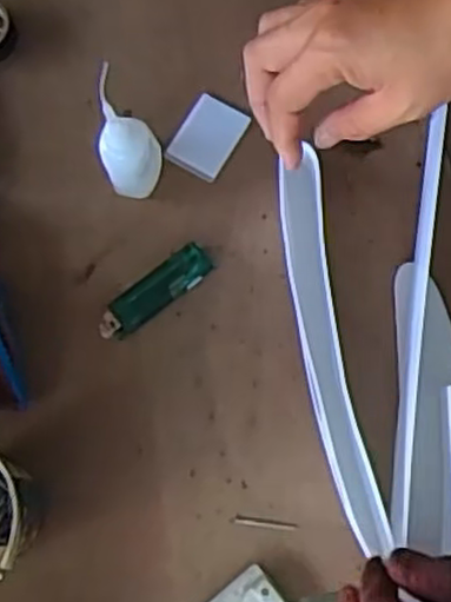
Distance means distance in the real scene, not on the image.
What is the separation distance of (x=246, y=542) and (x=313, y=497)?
0.048 m

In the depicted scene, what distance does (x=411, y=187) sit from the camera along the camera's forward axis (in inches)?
21.81

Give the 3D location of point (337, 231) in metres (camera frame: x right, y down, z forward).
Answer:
(0.074, -0.046, 0.546)

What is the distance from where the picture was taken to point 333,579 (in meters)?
0.509

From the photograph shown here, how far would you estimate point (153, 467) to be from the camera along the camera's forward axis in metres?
0.532

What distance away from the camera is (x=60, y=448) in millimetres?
535

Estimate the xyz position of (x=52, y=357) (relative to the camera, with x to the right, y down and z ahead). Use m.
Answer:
(-0.108, 0.034, 0.543)

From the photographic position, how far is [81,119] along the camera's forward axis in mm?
581

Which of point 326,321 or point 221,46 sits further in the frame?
point 221,46

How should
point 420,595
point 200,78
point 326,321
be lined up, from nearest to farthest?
point 420,595
point 326,321
point 200,78

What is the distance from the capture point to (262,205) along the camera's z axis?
0.555m

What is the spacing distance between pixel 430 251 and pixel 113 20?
27.9 centimetres

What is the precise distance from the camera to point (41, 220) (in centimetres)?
56.6

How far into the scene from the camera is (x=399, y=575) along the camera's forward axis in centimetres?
43.8

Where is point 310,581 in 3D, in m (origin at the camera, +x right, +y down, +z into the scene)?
(0.051, 0.165, 0.511)

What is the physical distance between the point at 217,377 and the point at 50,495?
12.1cm

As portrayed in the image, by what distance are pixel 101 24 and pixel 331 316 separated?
10.55 inches

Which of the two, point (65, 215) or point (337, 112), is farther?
point (65, 215)

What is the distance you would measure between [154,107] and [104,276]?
0.409 feet

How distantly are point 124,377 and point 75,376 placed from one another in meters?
0.030

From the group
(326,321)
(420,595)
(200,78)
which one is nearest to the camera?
(420,595)

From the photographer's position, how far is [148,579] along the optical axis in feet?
1.713

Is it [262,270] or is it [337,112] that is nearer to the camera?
[337,112]
